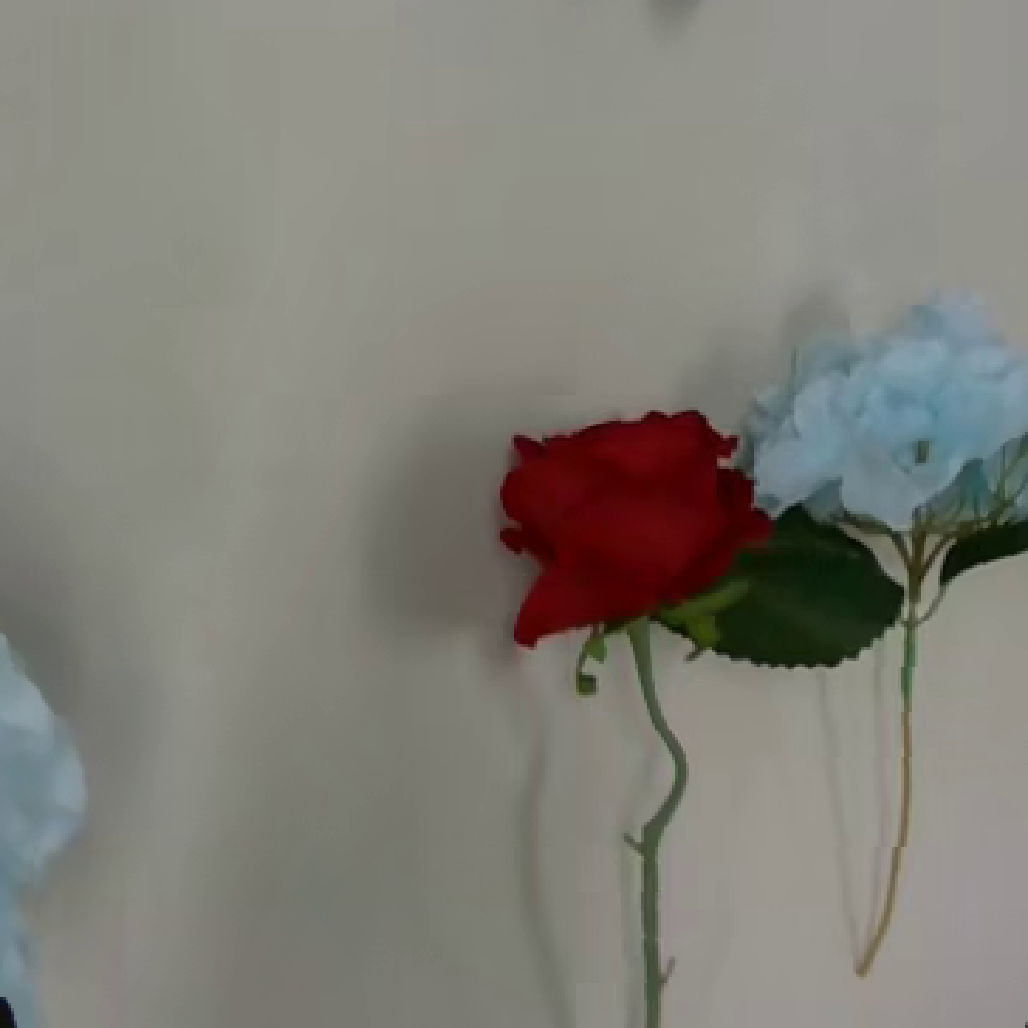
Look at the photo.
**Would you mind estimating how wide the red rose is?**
8.3 cm

